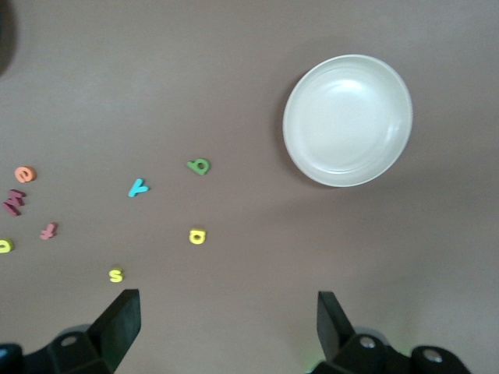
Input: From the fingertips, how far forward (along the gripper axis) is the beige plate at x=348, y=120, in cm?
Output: 33.0
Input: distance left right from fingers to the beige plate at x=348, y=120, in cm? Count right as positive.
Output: +16.9
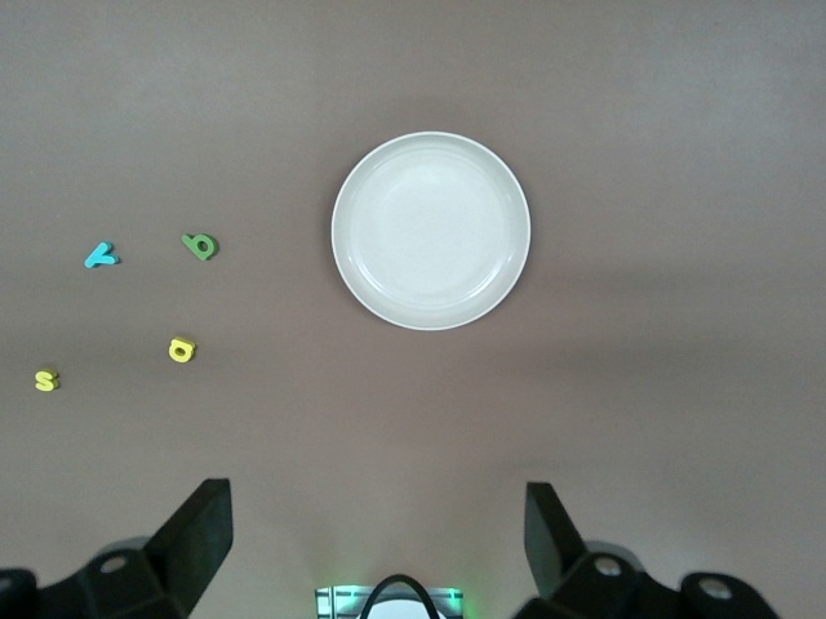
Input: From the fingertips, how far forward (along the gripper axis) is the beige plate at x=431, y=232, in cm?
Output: 36.7
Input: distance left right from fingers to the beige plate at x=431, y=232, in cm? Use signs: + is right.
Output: +3.0
